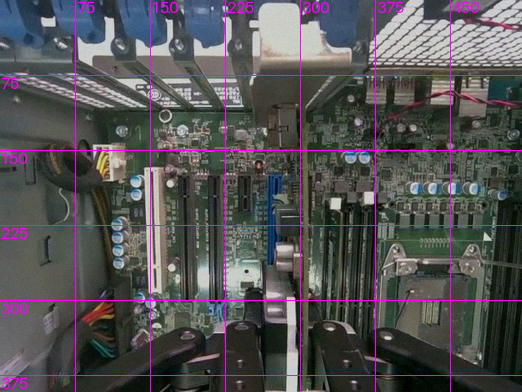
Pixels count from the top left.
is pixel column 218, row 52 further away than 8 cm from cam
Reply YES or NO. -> YES
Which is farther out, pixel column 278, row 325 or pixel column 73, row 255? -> pixel column 73, row 255
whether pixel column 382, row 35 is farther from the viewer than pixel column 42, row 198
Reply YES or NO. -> NO
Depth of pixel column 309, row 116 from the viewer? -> 21.9 cm
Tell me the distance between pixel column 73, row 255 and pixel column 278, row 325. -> 14.7 cm
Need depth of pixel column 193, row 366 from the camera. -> 9.2 cm
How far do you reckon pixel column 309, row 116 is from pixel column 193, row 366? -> 17.3 cm
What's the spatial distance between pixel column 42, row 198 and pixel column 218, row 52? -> 12.5 cm
